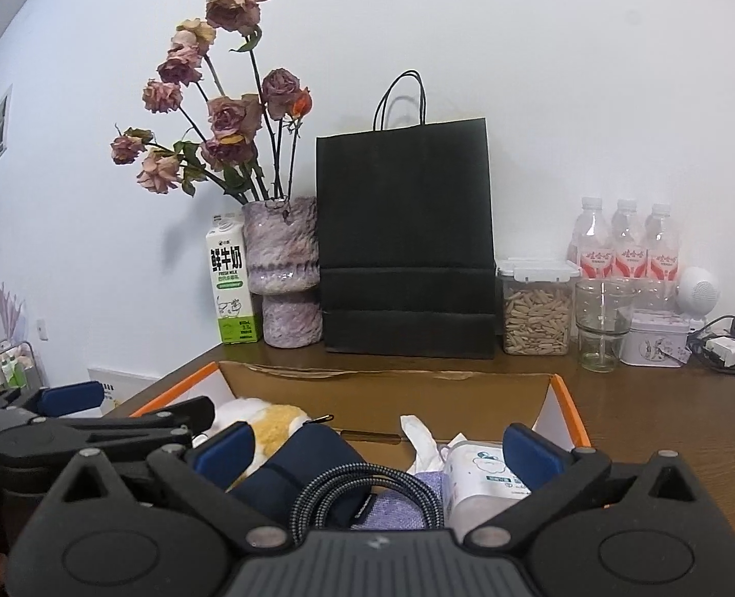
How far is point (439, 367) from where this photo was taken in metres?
0.500

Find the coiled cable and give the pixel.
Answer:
(363, 493)

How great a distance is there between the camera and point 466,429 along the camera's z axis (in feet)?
1.027

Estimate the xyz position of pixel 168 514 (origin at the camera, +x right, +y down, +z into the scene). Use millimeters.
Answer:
(-36, 38, 54)

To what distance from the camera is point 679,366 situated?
39.6cm

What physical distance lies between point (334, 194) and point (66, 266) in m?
1.044

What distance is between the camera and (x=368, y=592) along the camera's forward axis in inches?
1.60

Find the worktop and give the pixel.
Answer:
(677, 416)

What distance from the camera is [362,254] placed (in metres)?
0.546

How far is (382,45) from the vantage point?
22.07 inches

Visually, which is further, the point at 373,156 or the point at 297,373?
the point at 373,156

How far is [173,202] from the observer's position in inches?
30.40

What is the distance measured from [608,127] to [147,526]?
0.683m

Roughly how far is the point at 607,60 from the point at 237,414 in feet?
2.380

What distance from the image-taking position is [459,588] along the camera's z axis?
0.040 metres

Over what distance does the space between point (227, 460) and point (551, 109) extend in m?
0.632

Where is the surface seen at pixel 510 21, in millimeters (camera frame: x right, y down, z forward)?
(231, -474, 483)

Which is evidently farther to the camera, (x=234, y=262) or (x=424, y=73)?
(x=234, y=262)

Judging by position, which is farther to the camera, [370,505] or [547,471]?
[370,505]
